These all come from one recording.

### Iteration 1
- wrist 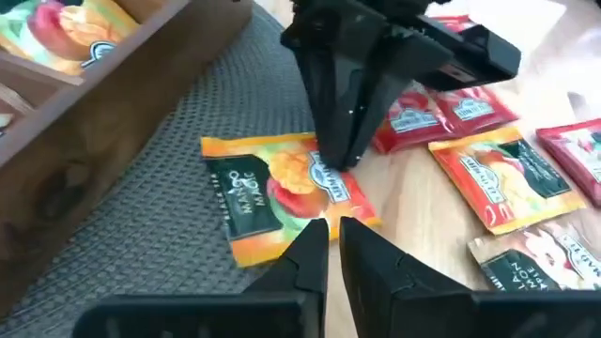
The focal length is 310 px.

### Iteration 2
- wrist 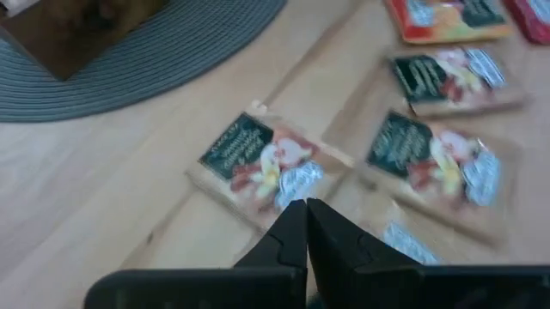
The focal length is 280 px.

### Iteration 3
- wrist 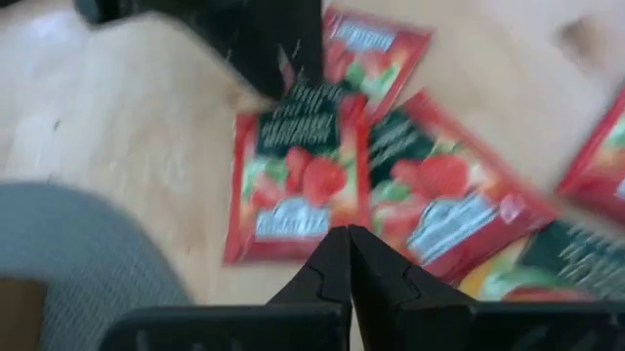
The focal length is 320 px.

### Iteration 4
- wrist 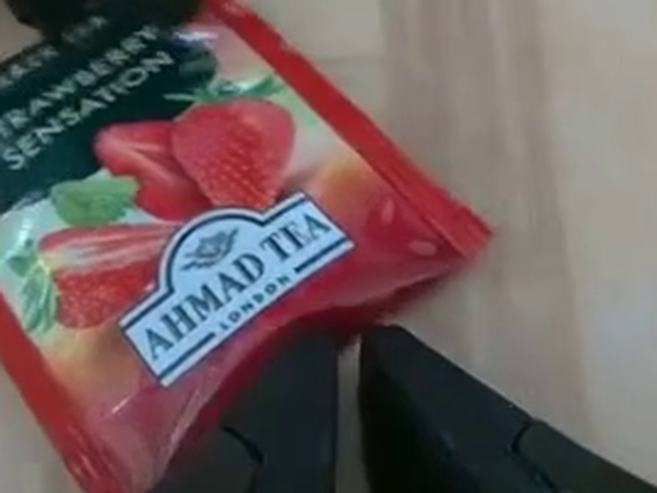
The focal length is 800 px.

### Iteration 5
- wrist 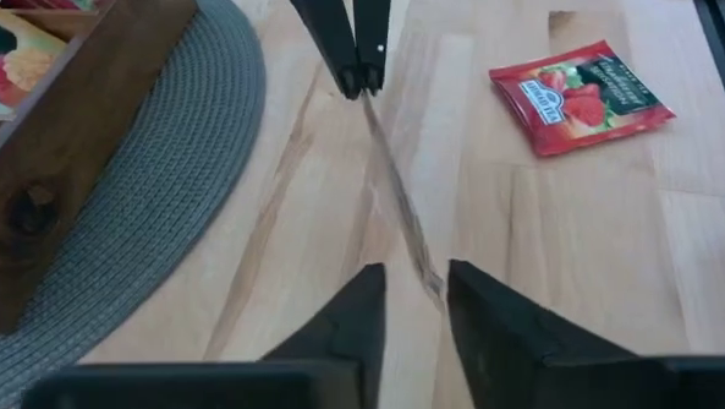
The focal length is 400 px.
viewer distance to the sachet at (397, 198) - 19.0 centimetres
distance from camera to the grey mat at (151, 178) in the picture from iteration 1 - 14.4 centimetres
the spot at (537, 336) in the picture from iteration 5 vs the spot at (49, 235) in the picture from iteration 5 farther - the spot at (49, 235) in the picture from iteration 5
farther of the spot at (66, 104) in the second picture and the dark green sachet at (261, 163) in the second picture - the spot at (66, 104) in the second picture
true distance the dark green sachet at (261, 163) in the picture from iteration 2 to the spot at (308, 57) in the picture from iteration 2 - 9.2 centimetres
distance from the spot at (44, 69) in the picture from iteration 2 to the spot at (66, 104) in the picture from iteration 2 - 2.9 centimetres
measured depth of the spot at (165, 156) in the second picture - 16.8 centimetres
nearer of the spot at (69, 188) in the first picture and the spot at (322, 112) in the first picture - the spot at (69, 188) in the first picture
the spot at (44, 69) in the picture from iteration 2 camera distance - 19.1 centimetres
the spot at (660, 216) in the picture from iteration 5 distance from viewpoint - 17.1 centimetres
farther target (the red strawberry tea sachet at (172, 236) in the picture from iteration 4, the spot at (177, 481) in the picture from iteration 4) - the red strawberry tea sachet at (172, 236) in the picture from iteration 4
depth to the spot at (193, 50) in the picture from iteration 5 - 26.8 centimetres
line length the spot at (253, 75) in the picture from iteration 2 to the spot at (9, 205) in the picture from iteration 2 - 16.5 centimetres
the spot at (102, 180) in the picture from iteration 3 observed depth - 17.9 centimetres
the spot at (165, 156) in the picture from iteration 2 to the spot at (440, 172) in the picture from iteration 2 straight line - 15.7 centimetres
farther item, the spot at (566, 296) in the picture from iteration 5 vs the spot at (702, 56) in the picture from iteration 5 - the spot at (702, 56) in the picture from iteration 5
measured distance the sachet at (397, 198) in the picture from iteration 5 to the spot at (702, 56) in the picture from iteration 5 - 20.0 centimetres
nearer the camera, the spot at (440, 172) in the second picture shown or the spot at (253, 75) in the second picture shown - the spot at (440, 172) in the second picture shown
